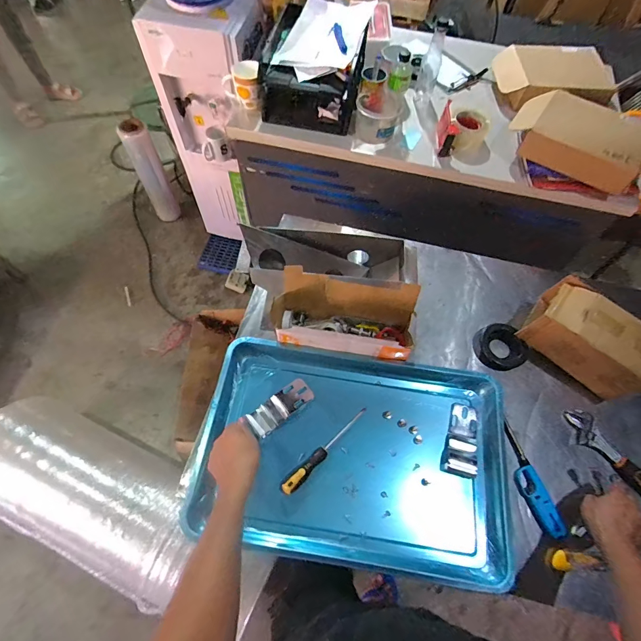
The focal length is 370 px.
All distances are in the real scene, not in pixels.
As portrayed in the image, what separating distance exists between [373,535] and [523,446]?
0.366 meters

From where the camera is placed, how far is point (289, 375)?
80.4cm

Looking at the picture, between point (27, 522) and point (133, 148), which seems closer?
point (27, 522)

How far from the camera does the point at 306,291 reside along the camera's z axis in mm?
793

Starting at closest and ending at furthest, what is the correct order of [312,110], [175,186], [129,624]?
[312,110] < [129,624] < [175,186]

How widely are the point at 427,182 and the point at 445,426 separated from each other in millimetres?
644

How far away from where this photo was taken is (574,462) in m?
0.765

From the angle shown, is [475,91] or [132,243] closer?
[475,91]

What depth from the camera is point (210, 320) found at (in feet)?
4.607

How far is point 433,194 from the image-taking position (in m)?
1.021

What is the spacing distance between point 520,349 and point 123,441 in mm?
1270

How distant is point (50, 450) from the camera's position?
3.763ft

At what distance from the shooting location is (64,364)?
1.603 metres

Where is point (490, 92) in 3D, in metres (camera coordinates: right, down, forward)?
(0.506, -0.678, 1.093)

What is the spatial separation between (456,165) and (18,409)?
1.563 meters

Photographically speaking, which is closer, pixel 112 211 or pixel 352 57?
pixel 352 57

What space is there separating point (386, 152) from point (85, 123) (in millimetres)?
2060

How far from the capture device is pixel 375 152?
98.5 centimetres

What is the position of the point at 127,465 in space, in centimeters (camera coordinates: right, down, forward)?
(-61.9, 46.6, 117.5)

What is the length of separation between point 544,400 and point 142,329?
1.568m

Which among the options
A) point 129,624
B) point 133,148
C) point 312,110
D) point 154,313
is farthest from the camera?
point 154,313

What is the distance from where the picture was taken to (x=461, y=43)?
1.239 meters

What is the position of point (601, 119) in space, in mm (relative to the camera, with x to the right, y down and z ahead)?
(688, -493, 899)
